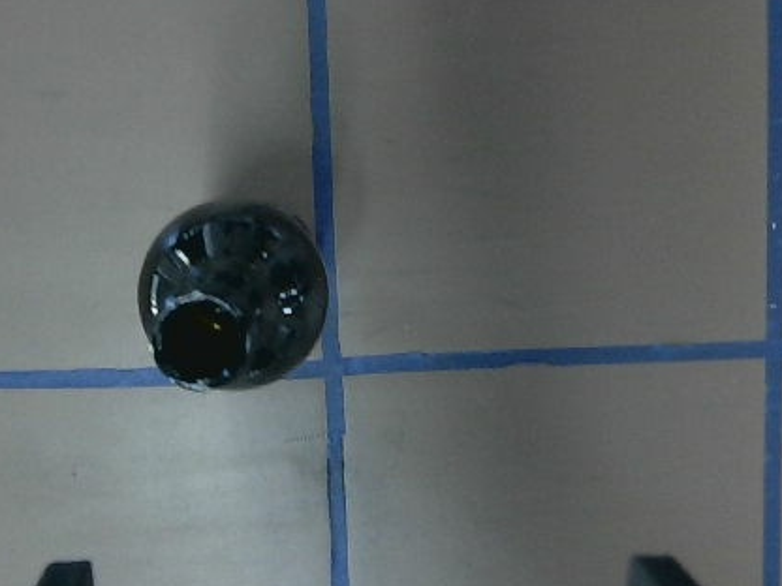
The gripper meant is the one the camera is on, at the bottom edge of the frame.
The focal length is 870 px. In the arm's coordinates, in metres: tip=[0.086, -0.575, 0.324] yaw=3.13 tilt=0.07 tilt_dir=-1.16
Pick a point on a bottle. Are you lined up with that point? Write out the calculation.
Bottle: pixel (234, 280)
Spot straight below the gripper: (332, 344)
Offset right in the image ≈ -0.032 m
Offset up in the image ≈ 0.049 m
Image right, in the arm's axes = (cos(yaw), sin(yaw)) = (cos(3.13), sin(3.13)) = (-1.000, 0.012)
Image up, in the arm's axes = (-sin(yaw), cos(yaw)) = (-0.012, -1.000)
Move = offset right * image right + offset up * image up = -0.032 * (-1.000, 0.012) + 0.049 * (-0.012, -1.000) = (0.031, -0.049) m
Goal = tip + move = (0.086, -0.575) + (0.031, -0.049) = (0.117, -0.624) m
Distance to move = sqrt(0.031^2 + (-0.049)^2) = 0.058 m
Lined up (within 0.02 m)? 0.058 >= 0.02, so no
